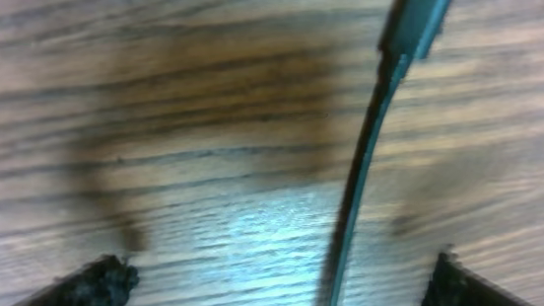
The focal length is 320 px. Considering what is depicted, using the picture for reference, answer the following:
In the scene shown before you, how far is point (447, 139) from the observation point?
0.101m

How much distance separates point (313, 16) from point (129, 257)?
0.096 m

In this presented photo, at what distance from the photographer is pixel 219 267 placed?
11.2 centimetres

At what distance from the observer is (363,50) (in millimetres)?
90

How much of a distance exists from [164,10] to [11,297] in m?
0.110

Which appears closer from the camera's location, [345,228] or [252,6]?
[252,6]

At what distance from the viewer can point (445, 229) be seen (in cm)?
11.3

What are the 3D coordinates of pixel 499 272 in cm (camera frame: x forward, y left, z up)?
(12.1, -8.9, -4.7)

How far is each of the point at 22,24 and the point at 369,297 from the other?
0.459ft

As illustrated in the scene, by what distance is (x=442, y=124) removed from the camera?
0.099 metres

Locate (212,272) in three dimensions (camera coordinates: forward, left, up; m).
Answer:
(0.113, 0.021, -0.042)

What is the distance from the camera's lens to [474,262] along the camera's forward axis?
118mm

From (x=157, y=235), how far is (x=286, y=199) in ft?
0.145

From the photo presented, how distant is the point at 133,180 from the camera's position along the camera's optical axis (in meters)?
0.100

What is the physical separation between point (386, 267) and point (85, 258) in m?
0.106

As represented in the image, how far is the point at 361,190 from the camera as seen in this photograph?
10.5 cm

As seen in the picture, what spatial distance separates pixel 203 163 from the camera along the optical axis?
0.325ft

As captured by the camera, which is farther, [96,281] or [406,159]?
[406,159]

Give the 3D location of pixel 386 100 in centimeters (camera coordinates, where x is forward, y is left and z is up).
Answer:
(9.5, -3.5, 1.6)

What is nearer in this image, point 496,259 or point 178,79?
point 178,79

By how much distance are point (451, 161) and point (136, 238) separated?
107mm
